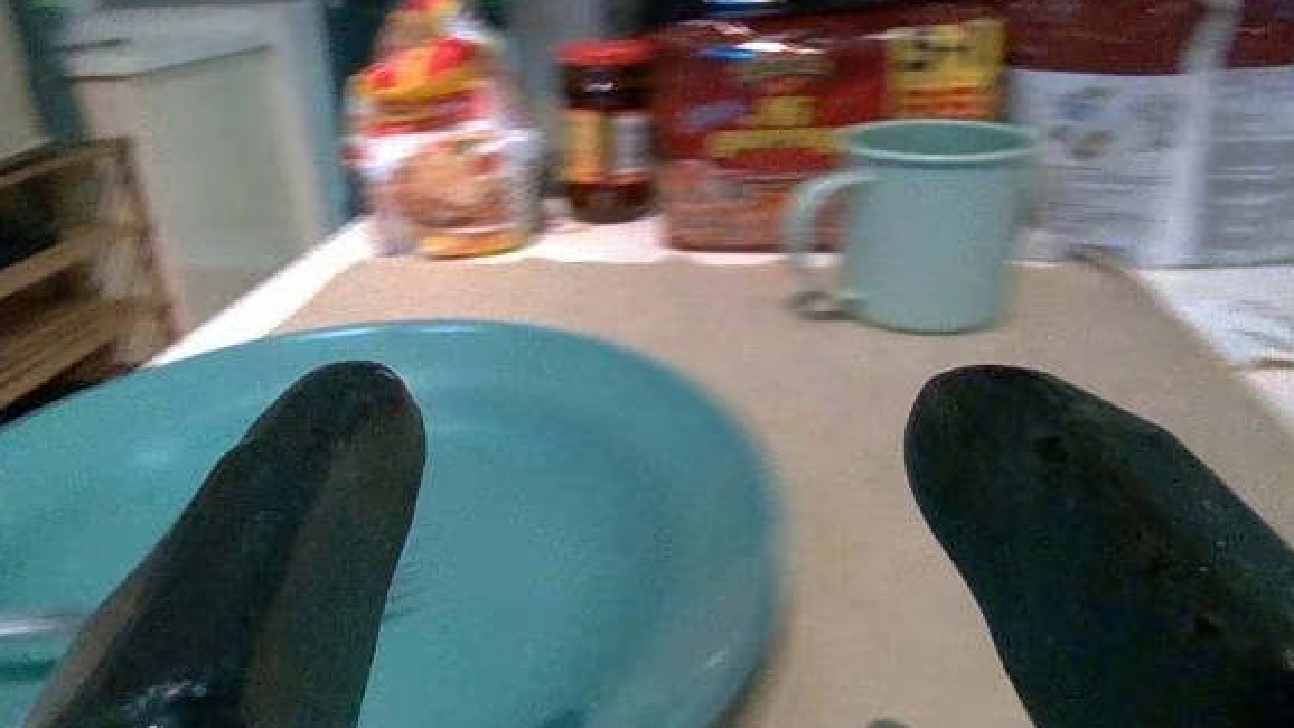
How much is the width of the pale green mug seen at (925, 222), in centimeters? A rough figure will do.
I'd say 10 centimeters.
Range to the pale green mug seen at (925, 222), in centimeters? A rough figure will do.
The camera is 38 centimeters from the pale green mug seen at (925, 222).
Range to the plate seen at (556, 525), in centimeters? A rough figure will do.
The depth is 26 centimeters.
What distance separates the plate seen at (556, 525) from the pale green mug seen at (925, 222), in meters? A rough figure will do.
approx 0.21 meters
